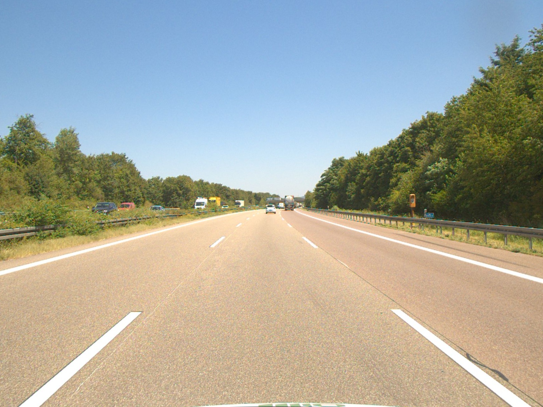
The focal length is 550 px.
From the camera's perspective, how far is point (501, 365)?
529 cm

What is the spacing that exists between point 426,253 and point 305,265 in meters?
5.25

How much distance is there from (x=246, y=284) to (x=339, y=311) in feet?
9.77

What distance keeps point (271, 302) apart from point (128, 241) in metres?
14.6

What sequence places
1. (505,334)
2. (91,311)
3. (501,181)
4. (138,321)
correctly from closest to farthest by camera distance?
1. (505,334)
2. (138,321)
3. (91,311)
4. (501,181)

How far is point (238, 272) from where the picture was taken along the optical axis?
12317 mm

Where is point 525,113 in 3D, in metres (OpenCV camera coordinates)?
(13.96, -4.71, 30.02)

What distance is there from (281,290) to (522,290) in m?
4.42

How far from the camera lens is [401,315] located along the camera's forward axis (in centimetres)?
767

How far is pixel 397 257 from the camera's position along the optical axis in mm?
16065

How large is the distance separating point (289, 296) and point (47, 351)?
4.39 m

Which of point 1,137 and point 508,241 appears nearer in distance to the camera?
point 508,241

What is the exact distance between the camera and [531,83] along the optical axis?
32.4 m

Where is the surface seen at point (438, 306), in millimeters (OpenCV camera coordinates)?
(2534, 1488, 8287)

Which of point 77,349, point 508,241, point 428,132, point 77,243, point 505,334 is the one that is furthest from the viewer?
point 428,132

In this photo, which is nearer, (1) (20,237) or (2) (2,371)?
(2) (2,371)

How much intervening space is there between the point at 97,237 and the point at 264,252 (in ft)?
29.9

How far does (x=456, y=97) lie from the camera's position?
53841 millimetres

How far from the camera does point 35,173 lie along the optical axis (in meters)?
75.6

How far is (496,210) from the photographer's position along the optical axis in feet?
113

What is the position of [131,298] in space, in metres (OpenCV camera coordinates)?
(-2.26, 1.47, 8.89)

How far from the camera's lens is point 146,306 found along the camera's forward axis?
26.7ft

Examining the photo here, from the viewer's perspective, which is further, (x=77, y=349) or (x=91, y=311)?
(x=91, y=311)
